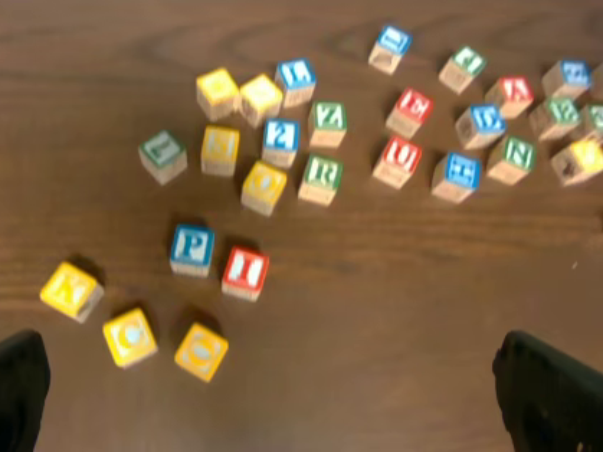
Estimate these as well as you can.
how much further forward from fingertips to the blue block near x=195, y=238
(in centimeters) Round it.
25
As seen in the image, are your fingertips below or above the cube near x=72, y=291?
Below.
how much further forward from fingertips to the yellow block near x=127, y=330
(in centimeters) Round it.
19
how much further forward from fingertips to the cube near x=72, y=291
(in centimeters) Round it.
20
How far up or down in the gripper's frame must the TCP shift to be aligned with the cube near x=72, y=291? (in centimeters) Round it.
down 14
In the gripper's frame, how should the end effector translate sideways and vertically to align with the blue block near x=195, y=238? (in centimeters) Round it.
left 6, then down 12
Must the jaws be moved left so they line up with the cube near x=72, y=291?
Yes.
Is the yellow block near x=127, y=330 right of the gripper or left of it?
left
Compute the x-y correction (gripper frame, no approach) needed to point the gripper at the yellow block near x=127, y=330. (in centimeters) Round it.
left 10, then down 16
